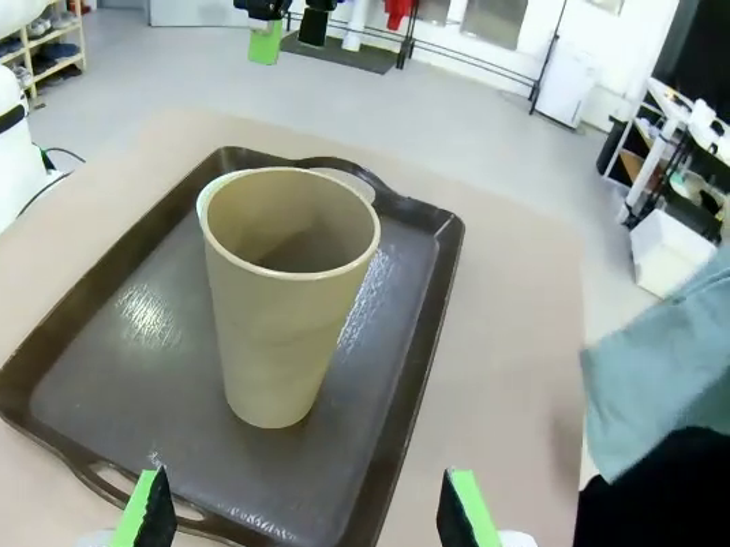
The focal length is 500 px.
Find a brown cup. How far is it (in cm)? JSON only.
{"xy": [285, 293], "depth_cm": 21.7}
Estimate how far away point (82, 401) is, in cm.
34.1
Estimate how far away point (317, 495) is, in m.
0.32
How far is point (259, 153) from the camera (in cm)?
53.9
